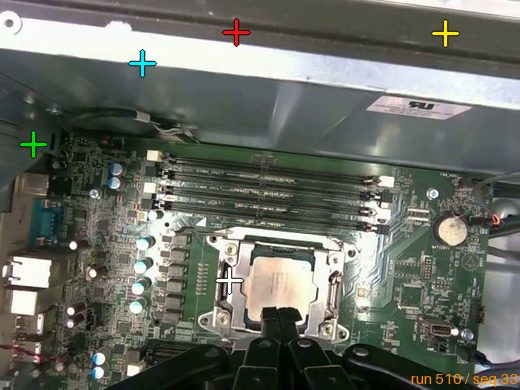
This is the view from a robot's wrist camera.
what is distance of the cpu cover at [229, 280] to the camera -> 212 mm.
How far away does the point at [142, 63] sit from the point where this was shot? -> Roughly 69 mm.
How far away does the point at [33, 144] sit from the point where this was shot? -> Roughly 159 mm from the viewpoint.
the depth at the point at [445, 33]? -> Somewhere near 68 mm.
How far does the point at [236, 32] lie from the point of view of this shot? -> I'd estimate 69 mm.
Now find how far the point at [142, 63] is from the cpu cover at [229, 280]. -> ~166 mm
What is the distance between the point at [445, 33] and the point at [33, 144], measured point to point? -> Estimated: 177 mm.
